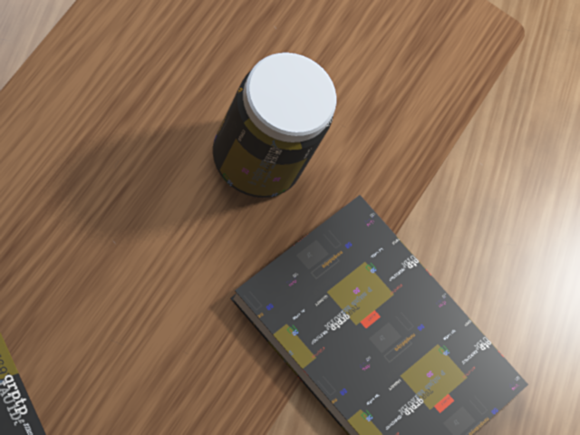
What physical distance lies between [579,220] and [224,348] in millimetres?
333

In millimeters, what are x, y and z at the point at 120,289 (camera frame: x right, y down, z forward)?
(-130, 55, 1344)

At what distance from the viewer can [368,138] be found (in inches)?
57.15

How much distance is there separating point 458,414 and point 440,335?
6.5 cm

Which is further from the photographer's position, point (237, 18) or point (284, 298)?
point (237, 18)

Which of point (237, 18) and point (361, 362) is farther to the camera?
point (237, 18)

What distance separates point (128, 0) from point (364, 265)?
11.64 inches

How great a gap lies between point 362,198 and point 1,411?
0.35 metres

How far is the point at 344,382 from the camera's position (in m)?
1.34

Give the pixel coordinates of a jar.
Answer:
(274,125)

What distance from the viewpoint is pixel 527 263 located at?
144.3 cm

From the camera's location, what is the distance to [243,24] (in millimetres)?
1465

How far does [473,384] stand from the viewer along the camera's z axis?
1.37 metres

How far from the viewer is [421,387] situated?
1.35 metres

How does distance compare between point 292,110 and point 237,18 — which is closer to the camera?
point 292,110

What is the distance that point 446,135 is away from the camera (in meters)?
1.47

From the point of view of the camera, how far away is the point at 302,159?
134.8 cm

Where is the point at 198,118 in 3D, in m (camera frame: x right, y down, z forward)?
(-0.074, -0.080, 1.419)
